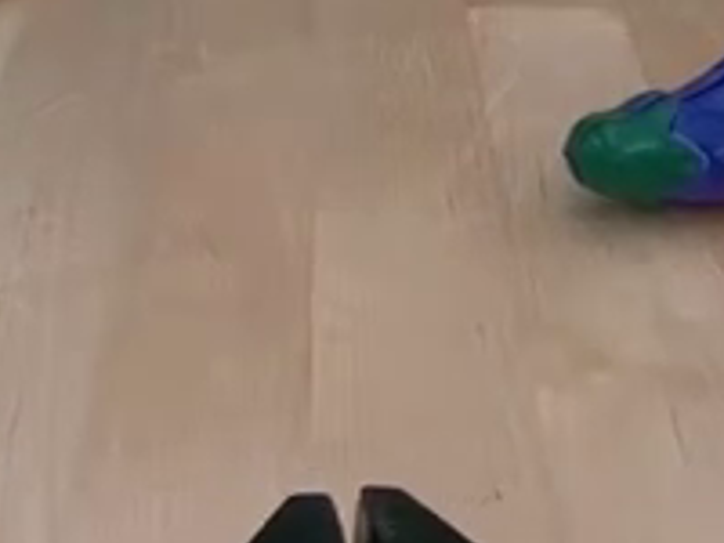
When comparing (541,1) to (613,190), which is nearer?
(613,190)

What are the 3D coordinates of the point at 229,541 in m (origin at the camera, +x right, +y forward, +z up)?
(-0.025, 0.214, -0.050)

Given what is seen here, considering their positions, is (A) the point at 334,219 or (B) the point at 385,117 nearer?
(A) the point at 334,219

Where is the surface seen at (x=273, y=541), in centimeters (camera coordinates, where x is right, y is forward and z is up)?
(-0.7, 9.3, -2.2)

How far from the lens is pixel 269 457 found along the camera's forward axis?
23.1 cm

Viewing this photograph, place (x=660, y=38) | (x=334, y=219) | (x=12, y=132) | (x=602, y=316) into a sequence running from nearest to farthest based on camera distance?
(x=602, y=316) → (x=334, y=219) → (x=12, y=132) → (x=660, y=38)

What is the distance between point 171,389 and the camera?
0.244m

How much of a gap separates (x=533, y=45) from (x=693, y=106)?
0.087 metres

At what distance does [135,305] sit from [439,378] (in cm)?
7.1

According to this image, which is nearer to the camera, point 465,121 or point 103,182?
point 103,182

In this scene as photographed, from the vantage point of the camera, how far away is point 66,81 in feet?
1.110

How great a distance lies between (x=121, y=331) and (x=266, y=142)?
0.265ft

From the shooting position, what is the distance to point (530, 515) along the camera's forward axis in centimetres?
22.3

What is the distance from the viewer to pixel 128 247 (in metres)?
0.279

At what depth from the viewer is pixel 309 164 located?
1.015 ft

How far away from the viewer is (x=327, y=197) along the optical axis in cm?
29.8

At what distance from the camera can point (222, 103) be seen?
1.089 feet

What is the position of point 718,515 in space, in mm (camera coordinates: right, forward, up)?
(66, 226, -46)

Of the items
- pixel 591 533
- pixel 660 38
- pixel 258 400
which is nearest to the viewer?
pixel 591 533

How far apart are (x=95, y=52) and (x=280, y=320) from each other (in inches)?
5.27

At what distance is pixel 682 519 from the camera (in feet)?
0.737

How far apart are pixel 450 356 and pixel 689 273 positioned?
0.063 metres

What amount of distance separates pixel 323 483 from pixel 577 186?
0.118 metres
